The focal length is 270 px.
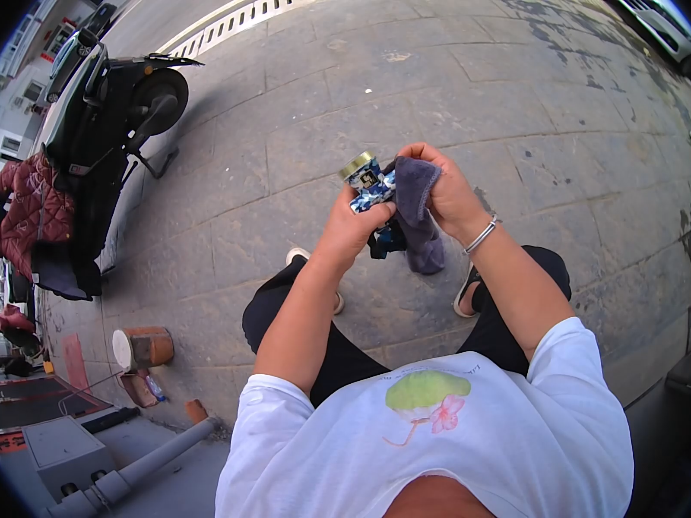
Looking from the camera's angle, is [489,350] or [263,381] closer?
[263,381]

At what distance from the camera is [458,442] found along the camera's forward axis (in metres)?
0.193

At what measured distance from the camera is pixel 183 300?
3.221 feet

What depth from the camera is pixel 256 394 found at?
0.954 feet

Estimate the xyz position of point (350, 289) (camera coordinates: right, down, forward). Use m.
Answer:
(0.016, 0.094, 0.832)

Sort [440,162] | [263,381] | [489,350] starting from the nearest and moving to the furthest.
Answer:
[440,162] → [263,381] → [489,350]

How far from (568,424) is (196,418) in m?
1.169

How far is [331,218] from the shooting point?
1.027ft

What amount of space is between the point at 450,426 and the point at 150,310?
1284 mm

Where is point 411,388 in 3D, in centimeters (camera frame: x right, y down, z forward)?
(8.1, 16.1, 29.6)

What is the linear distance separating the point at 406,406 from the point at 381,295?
0.547m

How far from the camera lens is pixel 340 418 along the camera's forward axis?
0.267 m

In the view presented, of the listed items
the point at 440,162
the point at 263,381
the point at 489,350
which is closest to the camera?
the point at 440,162

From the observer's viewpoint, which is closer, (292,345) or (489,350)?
(292,345)

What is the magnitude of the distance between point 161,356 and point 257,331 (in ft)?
2.818

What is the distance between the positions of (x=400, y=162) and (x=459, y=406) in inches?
10.57

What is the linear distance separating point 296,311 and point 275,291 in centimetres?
14.7

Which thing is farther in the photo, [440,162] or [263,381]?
[263,381]

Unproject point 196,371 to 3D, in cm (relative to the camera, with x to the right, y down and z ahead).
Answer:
(-63.0, 46.9, 92.5)

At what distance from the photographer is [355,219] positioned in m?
0.290

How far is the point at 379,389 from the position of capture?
0.314m

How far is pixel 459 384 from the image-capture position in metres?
0.274

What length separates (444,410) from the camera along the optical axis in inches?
9.59
